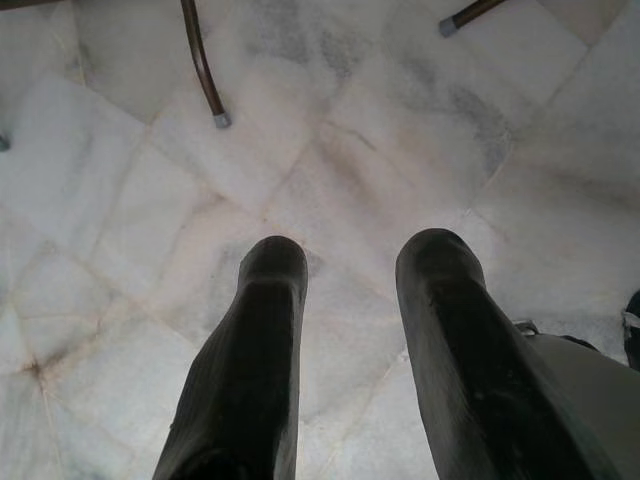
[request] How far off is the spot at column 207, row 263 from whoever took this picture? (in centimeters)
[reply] 67.5
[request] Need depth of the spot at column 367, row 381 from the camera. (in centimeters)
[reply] 62.6
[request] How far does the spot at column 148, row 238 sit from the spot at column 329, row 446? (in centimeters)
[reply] 45.0
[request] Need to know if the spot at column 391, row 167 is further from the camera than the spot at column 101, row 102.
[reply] Nope
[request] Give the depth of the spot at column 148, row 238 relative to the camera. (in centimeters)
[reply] 69.7
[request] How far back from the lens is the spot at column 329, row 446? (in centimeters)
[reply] 63.2
